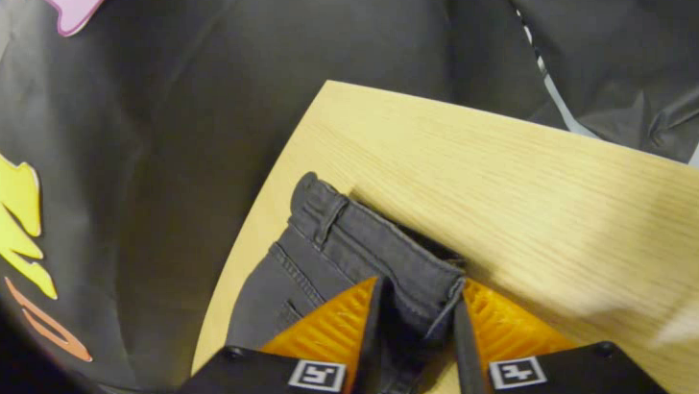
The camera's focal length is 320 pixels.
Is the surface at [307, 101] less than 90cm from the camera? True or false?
true
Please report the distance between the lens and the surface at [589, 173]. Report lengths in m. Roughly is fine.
0.12m
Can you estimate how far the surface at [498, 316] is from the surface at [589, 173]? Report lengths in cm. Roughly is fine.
9cm
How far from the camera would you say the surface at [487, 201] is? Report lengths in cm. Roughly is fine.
16cm
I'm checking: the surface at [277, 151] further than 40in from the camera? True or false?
false
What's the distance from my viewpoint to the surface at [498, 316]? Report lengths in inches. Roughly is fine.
4in
